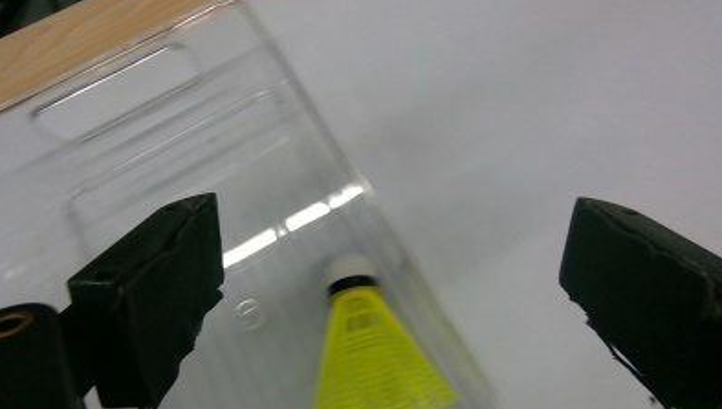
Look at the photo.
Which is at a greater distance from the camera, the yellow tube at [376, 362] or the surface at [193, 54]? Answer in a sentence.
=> Measured from the camera, the farther of the yellow tube at [376, 362] and the surface at [193, 54] is the surface at [193, 54].
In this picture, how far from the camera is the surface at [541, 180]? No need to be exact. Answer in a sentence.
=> Looking through the camera, the surface at [541, 180] is about 9 in away.
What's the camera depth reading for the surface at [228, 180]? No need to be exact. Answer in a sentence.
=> From where the picture was taken, the surface at [228, 180] is about 9 in away.
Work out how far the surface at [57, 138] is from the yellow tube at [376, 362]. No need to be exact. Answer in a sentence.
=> Taking depth into account, the surface at [57, 138] and the yellow tube at [376, 362] are 10 in apart.
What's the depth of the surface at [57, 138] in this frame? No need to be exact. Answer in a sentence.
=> The estimated depth of the surface at [57, 138] from the camera is 10 in.
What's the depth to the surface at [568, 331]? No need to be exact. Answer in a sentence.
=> The distance between the lens and the surface at [568, 331] is 8 in.
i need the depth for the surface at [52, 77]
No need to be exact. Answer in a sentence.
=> From the look of it, the surface at [52, 77] is 12 in from the camera.
